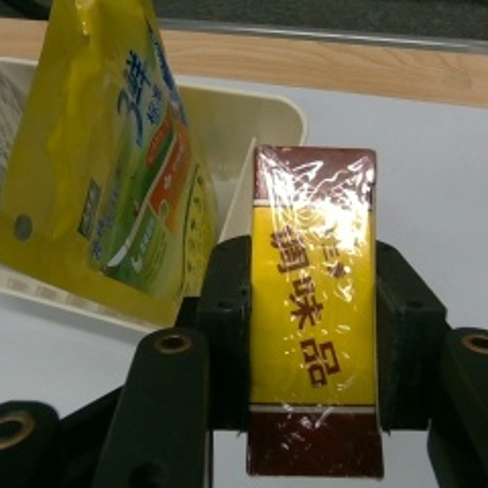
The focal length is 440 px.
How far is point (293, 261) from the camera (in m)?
0.084
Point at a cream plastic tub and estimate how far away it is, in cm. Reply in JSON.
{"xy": [238, 118], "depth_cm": 27.4}
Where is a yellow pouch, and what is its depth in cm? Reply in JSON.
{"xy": [104, 222], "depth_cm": 15.8}
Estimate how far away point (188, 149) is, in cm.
22.0
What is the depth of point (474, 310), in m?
0.285
